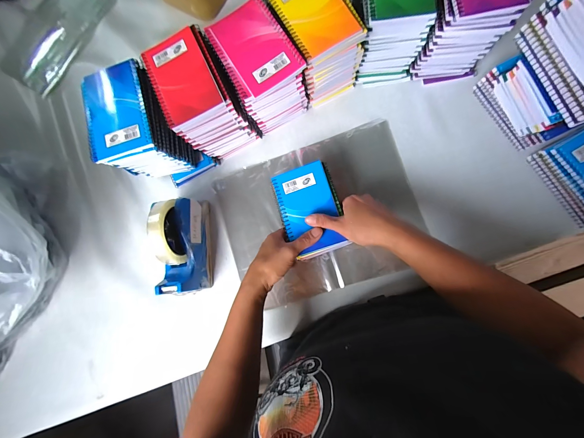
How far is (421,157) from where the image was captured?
1.462 feet

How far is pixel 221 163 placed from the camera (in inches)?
19.44

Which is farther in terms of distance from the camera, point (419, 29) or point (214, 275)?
point (214, 275)

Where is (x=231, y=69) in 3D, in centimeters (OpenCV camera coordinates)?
(-8.4, -20.5, 35.9)

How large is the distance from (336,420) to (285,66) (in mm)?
382

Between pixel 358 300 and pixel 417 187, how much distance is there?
0.702 feet

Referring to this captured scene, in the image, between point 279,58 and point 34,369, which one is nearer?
point 279,58

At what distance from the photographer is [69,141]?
0.546 meters

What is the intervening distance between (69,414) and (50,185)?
45.0cm

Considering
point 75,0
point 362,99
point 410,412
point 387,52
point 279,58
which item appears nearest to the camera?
point 410,412

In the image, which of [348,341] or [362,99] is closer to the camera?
[348,341]

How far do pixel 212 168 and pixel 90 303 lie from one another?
0.354 metres

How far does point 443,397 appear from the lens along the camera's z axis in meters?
0.169

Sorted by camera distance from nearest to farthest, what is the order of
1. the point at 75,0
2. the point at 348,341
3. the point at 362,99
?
1. the point at 348,341
2. the point at 362,99
3. the point at 75,0

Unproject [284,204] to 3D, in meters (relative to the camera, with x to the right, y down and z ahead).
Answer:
(-0.012, -0.022, 0.404)

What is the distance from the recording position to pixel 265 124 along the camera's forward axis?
17.33 inches

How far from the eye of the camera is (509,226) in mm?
412

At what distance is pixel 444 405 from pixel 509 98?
40.3cm

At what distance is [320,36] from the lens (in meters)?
0.350

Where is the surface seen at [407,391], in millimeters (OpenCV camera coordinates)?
(81, 121, 183)

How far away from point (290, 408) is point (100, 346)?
466 millimetres

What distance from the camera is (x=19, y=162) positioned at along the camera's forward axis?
0.494m

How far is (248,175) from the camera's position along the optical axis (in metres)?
0.484
